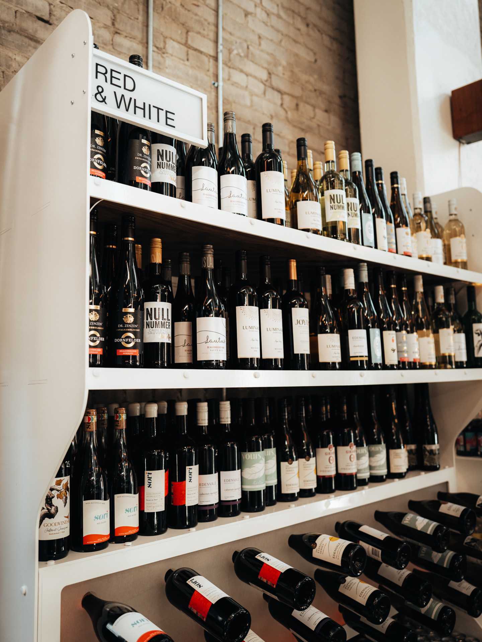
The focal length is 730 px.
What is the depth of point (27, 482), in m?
1.292
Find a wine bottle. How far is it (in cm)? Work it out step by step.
Location: (96, 301)
Edge pixels: (92, 210), (97, 365)
Apparent span = sqrt((97 - 92)^2 + (365 - 210)^2) = 155 px
True span ≈ 29.0 cm
Distance = focal length * true span / apparent span = 730 * 29.0 / 155 = 136.6 cm
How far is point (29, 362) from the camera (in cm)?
135.5
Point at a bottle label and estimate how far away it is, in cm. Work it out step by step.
Location: (56, 510)
Edge pixels: (50, 539), (62, 477)
Apparent span = sqrt((62 - 50)^2 + (539 - 477)^2) = 63 px
True span ≈ 11.5 cm
Distance = focal length * true span / apparent span = 730 * 11.5 / 63 = 133.3 cm
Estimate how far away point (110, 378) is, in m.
1.270
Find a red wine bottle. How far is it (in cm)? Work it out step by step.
Location: (274, 577)
Edge pixels: (233, 554), (313, 600)
Apparent span = sqrt((313 - 233)^2 + (600 - 554)^2) = 92 px
True span ≈ 18.6 cm
Distance = focal length * true span / apparent span = 730 * 18.6 / 92 = 147.6 cm
